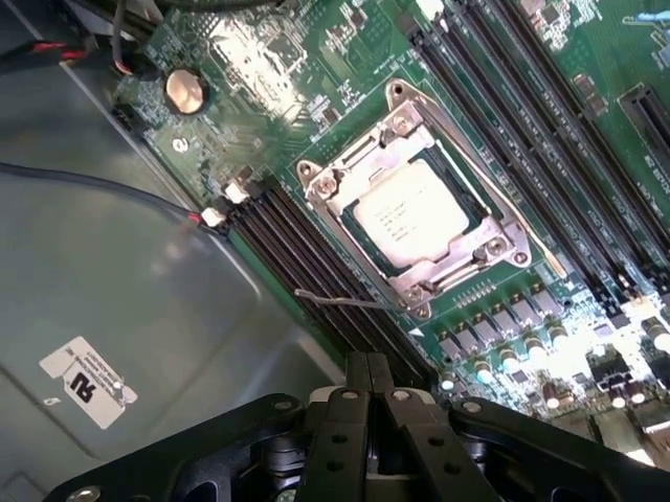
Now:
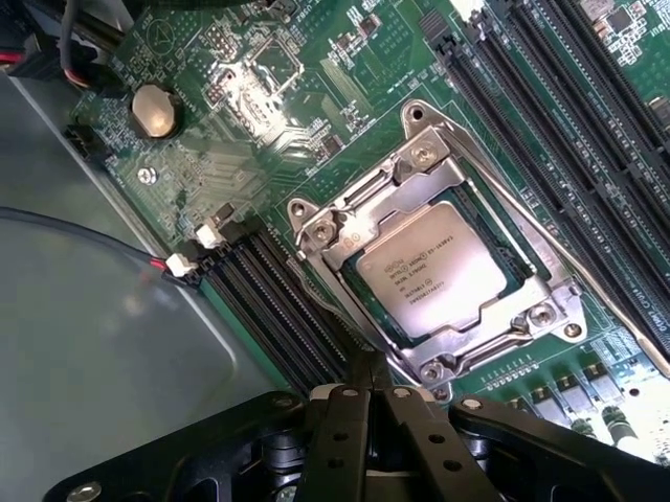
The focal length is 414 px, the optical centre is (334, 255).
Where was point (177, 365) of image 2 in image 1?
[216, 295]
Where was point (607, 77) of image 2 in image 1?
[541, 60]
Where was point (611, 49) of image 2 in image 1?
[545, 37]
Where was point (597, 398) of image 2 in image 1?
[539, 310]
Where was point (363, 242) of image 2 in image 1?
[358, 193]
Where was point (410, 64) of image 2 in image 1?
[391, 50]
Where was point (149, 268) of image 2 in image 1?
[186, 220]
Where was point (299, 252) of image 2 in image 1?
[308, 204]
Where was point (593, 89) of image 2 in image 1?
[531, 69]
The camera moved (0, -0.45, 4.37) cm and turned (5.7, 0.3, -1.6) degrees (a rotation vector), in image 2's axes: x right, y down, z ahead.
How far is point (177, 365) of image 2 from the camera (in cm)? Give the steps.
Match in image 1: (216, 295)
Lens distortion: small
Corrected for the turn = (216, 295) rotated by (-5.7, -0.3, 1.6) degrees = (210, 334)
Disparity in x = 210 - 177 = 33 px
Pixels from centre = 210 - 334 = -124 px
Depth = (focal length * move right - pixels from centre * move ahead) / disparity = (414 * 0 - (-124) * 4.37) / 33 = (0 - (-541.88)) / 33 = 541.88 / 33 = 16.4 cm
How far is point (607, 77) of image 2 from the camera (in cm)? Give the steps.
Match in image 1: (541, 60)
Lens distortion: small
Corrected for the turn = (541, 60) rotated by (-5.7, -0.3, 1.6) degrees = (535, 114)
Disparity in x = 535 - 607 = -72 px
Pixels from centre = 535 - 334 = 201 px
Depth = (focal length * move right - pixels from centre * move ahead) / disparity = (414 * 0 - 201 * 4.37) / (-72) = (0 - 878.37) / (-72) = -878.37 / (-72) = 12.2 cm
